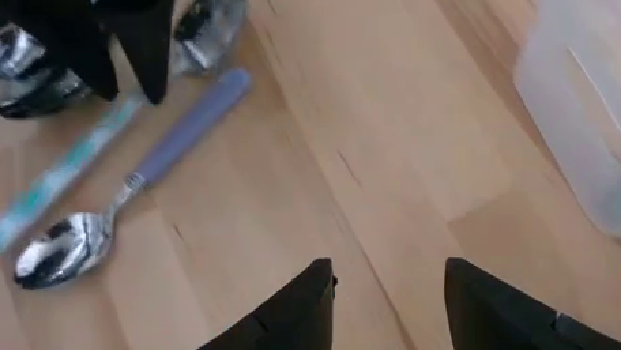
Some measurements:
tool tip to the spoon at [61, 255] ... 21.1 cm
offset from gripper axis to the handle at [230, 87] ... 8.4 cm to the left, 2.5 cm up
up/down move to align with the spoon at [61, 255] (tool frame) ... 5.6 cm down
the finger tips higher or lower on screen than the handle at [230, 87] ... lower
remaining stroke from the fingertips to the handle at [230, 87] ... 17.4 cm
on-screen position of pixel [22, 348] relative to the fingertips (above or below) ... below
